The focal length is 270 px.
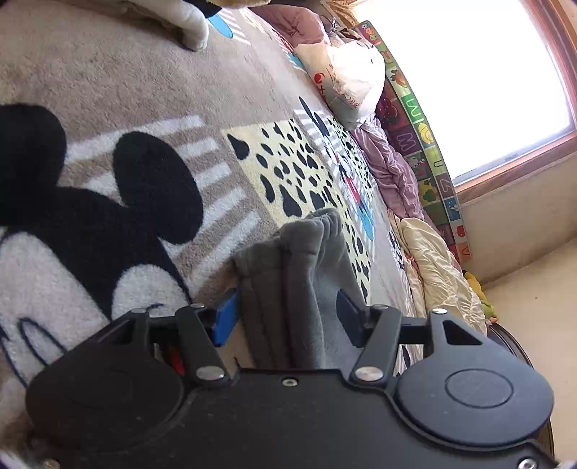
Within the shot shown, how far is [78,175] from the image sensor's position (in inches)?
3.85

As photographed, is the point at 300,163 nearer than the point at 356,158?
Yes

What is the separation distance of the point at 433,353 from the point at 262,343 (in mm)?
108

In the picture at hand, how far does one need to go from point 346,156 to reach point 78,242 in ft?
2.367

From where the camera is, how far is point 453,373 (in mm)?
53

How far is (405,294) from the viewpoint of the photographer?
2.558 feet

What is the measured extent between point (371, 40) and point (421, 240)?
114.7 cm

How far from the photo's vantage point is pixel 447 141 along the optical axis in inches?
57.20

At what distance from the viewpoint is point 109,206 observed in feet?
0.364

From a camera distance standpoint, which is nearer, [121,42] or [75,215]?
[75,215]

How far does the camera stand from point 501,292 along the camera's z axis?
1477 millimetres

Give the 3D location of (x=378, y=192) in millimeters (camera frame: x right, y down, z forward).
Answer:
(378, -169, 1095)

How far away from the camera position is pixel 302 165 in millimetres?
387

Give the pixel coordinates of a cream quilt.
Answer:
[436,267]

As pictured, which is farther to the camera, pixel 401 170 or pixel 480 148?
pixel 480 148

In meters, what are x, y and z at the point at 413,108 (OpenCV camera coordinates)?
(0.716, -0.720, 1.319)

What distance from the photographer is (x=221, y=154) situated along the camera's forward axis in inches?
8.42

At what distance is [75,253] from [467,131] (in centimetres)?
192.4
